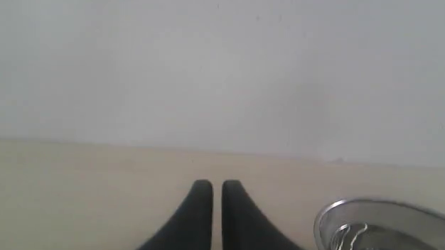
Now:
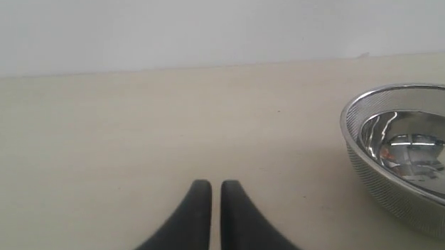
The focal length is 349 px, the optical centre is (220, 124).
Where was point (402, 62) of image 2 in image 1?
[373, 172]
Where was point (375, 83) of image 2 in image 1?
[348, 189]
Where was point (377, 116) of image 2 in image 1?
[348, 226]
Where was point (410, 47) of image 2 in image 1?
[381, 159]
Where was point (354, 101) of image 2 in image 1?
[327, 209]
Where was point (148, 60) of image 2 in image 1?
[137, 136]
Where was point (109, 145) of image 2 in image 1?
[84, 218]
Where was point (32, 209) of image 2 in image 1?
out of view
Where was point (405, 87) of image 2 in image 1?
[375, 200]
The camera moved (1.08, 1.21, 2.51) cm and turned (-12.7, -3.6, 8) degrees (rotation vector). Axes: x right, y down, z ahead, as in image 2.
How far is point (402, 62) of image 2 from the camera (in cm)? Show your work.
Match in image 1: (373, 172)
Lens distortion: small
With the camera's turn undone = (373, 172) rotated by (12.7, 3.6, -8) degrees = (400, 71)
Shift in y = 71 - 62 = 9 px, too small to triangulate
Estimated depth ~ 66.8 cm
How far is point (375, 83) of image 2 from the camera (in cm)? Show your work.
Match in image 1: (348, 189)
Lens distortion: small
With the camera's turn undone = (348, 189) rotated by (12.7, 3.6, -8) degrees = (375, 92)
Shift in y = 92 - 83 = 9 px, too small to triangulate
Estimated depth ~ 59.5 cm
